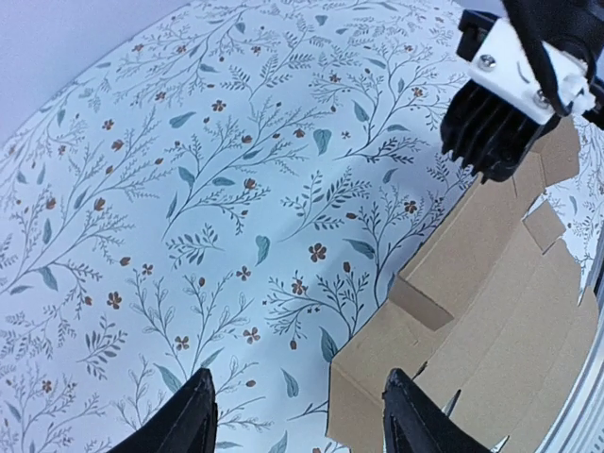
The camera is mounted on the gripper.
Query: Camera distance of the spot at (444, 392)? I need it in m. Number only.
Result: 0.243
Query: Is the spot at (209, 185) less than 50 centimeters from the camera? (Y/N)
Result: Y
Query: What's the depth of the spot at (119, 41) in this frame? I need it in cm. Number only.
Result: 38.7
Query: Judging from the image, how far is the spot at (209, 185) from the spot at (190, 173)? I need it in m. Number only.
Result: 0.027
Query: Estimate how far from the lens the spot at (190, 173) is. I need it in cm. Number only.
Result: 31.2
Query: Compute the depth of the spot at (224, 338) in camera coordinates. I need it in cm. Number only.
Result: 25.8
